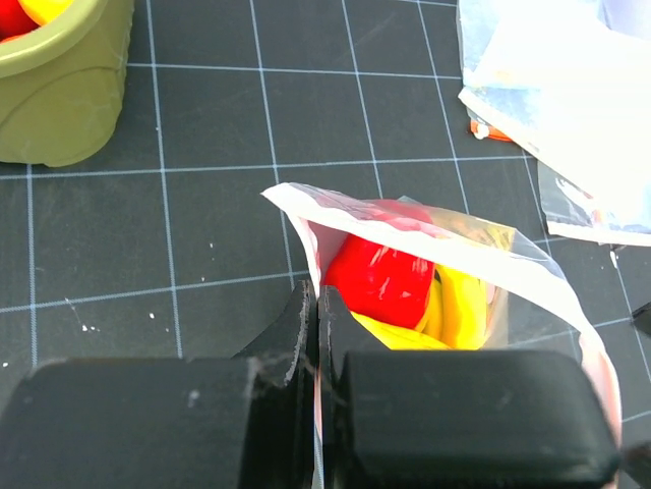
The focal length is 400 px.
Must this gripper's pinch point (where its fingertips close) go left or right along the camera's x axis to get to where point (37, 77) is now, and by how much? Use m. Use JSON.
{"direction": "left", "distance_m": 0.153}

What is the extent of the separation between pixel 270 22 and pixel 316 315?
16.28 inches

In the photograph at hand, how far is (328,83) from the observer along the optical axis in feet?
1.422

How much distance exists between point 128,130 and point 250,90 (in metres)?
0.124

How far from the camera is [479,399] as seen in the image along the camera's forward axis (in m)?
0.032

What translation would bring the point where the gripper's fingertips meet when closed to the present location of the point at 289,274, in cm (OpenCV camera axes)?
(-3.1, 0.8, 22.5)

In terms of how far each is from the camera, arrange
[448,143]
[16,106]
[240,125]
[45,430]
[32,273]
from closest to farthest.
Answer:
[45,430], [16,106], [32,273], [240,125], [448,143]

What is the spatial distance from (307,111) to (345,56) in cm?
8.9

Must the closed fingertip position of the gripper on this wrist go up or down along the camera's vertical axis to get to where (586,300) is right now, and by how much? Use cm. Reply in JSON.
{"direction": "down", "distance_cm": 4.6}

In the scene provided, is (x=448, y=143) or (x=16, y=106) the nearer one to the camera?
(x=16, y=106)

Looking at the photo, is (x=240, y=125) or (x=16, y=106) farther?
(x=240, y=125)

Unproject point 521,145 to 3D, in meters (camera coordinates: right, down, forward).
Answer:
(0.239, -0.124, 0.487)

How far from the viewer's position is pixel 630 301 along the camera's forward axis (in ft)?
1.621

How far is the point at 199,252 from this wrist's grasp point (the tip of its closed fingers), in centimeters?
23.2

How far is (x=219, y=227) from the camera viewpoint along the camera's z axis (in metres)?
0.364

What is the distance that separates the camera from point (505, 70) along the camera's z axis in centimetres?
49.1

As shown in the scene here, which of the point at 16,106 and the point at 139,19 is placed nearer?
the point at 16,106

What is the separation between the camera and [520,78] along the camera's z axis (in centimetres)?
49.4

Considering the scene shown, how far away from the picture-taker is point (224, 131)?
0.386 metres

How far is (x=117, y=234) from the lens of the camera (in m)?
0.337

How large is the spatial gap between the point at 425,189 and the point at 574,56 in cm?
30.2

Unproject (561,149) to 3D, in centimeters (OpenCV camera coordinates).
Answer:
(29.2, -12.1, 49.1)

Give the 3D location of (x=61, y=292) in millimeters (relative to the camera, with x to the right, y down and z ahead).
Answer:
(-211, 37, 315)

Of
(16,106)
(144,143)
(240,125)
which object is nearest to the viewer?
(16,106)

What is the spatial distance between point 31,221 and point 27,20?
0.147m

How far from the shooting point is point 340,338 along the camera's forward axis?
9.2 centimetres
